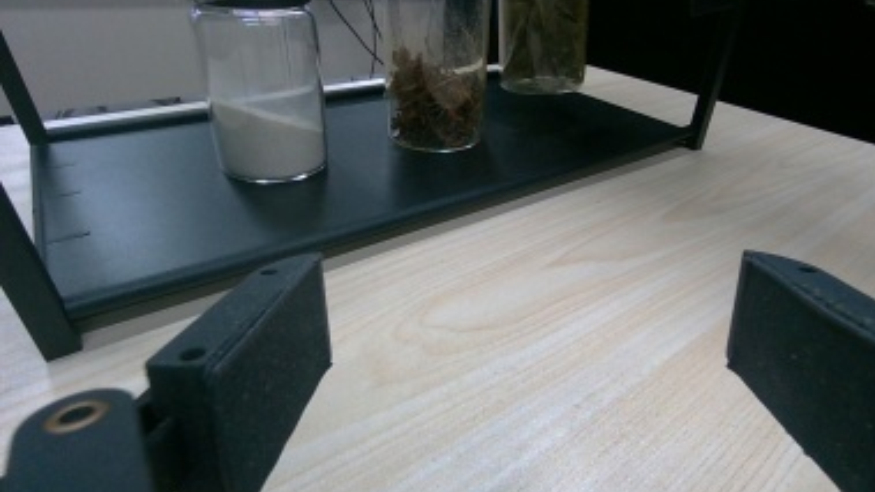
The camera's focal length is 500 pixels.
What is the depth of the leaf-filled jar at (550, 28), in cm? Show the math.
Actual span ≈ 6.2 cm
Edges: (499, 28), (587, 28)
Span in the image = 587 − 499 = 88 px
Distance from the camera = focal length × actual span / span in the image = 500 × 6.2 / 88 = 35.2 cm
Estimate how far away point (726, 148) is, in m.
0.388
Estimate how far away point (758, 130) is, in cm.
43.7
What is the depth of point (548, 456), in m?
0.147
